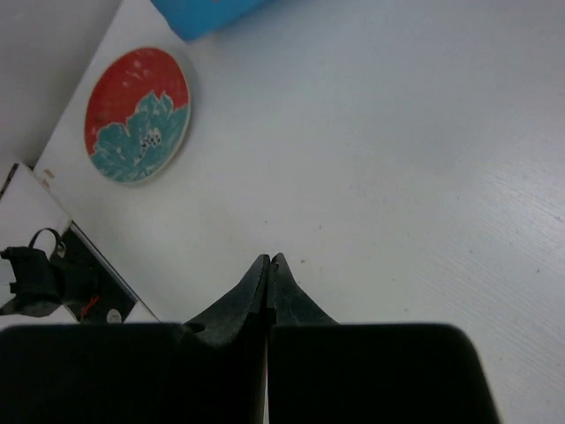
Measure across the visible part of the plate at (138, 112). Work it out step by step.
True size ~ 21.1 cm
Edge pixels: (121, 182), (154, 47)
Size in pixels = sqrt((154 - 121)**2 + (182 - 47)**2) = 139 px
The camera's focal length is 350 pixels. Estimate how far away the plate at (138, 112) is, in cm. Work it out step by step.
Depth = focal length * true size / size in pixels = 350 * 21.1 / 139 = 53.1 cm
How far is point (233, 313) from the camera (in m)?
0.08
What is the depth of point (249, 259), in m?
0.46
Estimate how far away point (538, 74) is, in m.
0.34
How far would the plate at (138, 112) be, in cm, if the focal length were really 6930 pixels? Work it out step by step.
Depth = focal length * true size / size in pixels = 6930 * 21.1 / 139 = 1052.0 cm
